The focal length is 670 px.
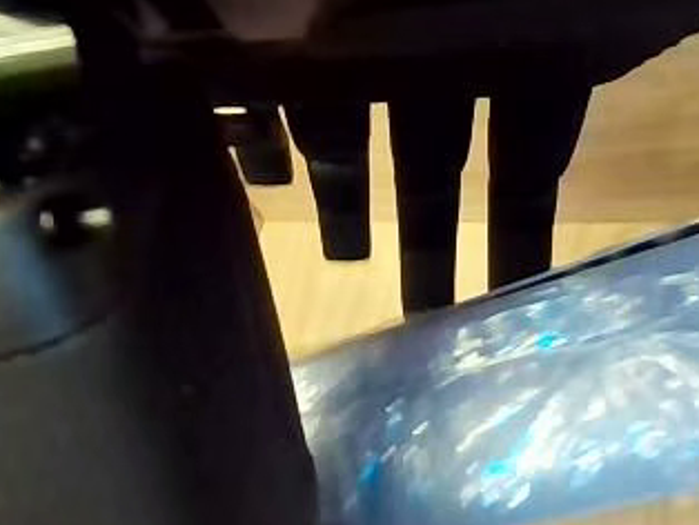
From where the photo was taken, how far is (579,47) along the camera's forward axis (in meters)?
0.061

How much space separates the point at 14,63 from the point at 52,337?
20 mm

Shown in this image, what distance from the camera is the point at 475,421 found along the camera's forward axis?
9.9 cm

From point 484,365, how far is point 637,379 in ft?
0.070

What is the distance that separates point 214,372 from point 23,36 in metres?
0.029

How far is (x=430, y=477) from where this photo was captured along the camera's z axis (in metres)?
0.098

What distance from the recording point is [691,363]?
92 millimetres

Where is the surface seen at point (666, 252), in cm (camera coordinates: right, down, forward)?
(4.6, -0.1, 9.7)

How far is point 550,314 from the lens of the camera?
100mm

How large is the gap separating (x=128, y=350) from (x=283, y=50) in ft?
0.093

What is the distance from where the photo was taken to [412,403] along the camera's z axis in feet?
0.335

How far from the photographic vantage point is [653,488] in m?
0.089

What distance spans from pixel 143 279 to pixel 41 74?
1.6 centimetres

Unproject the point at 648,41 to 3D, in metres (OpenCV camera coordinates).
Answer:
(0.027, -0.020, 0.061)

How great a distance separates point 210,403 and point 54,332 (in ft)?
0.049

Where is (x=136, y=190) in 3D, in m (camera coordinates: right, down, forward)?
(-0.016, -0.005, 0.050)

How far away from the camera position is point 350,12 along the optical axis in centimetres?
5.4

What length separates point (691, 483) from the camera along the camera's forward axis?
88mm
